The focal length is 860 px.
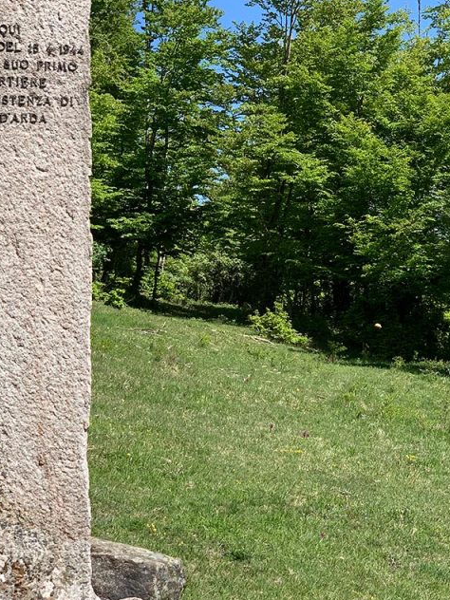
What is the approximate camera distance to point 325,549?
36.1 feet

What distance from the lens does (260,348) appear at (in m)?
26.7

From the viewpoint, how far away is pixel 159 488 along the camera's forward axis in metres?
12.3

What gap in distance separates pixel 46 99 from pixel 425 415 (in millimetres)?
15277

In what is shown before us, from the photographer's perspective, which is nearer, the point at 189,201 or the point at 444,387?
the point at 444,387

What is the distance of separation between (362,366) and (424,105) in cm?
1571

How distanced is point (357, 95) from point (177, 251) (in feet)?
37.2

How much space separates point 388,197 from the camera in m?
36.8

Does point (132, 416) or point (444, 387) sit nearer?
point (132, 416)

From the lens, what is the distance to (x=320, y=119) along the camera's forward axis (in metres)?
41.0

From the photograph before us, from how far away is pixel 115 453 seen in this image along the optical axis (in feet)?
44.3

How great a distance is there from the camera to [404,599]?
32.3ft

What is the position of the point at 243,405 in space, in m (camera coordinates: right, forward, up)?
(0.40, 18.51, -2.27)

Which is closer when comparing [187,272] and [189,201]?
[189,201]

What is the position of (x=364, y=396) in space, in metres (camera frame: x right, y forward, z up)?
(3.39, 21.01, -2.35)

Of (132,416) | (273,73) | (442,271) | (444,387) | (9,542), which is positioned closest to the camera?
(9,542)

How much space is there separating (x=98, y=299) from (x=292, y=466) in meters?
20.4

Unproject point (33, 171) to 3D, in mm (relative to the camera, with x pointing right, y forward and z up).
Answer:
(-1336, 6081, 899)

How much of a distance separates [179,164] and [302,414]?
73.9 feet

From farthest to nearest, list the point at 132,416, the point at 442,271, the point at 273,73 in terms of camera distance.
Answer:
the point at 273,73
the point at 442,271
the point at 132,416

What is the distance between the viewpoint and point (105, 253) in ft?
126

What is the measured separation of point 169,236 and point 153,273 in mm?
6644

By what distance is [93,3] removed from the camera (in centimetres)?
4314
